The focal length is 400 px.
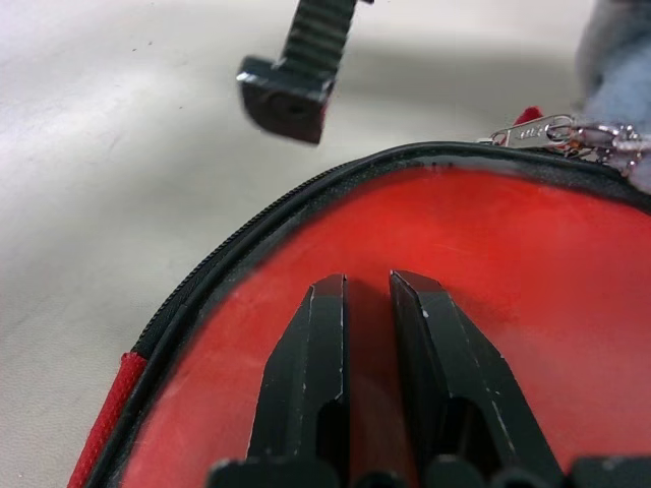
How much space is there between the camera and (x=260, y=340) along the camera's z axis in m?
0.094

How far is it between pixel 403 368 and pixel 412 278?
0.021 meters

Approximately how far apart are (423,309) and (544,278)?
0.164ft

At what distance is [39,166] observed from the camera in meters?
0.159

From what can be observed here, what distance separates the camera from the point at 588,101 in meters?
0.123

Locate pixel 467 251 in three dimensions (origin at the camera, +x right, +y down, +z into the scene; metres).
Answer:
(0.040, 0.002, 0.110)

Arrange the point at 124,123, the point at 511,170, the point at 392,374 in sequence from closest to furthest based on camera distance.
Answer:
the point at 392,374 < the point at 511,170 < the point at 124,123

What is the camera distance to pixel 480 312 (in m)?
0.101

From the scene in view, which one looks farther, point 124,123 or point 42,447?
point 124,123

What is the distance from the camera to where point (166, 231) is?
0.447ft

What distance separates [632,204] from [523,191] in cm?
3.0

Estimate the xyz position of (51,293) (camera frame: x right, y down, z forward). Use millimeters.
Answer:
(-85, 16, 126)

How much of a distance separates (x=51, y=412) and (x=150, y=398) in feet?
0.130

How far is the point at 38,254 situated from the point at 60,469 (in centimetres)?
7.1

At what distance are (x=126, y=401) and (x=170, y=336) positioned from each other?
16mm

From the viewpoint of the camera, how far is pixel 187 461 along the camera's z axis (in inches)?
3.25

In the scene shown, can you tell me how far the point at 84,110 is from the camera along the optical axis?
7.03 inches

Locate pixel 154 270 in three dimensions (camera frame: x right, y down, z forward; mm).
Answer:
(-53, 9, 128)

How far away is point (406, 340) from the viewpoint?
8.2cm

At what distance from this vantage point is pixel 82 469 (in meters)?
0.080

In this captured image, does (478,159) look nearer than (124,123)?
Yes

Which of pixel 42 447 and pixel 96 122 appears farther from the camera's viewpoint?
pixel 96 122

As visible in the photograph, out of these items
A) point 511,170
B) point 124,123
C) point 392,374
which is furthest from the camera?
point 124,123
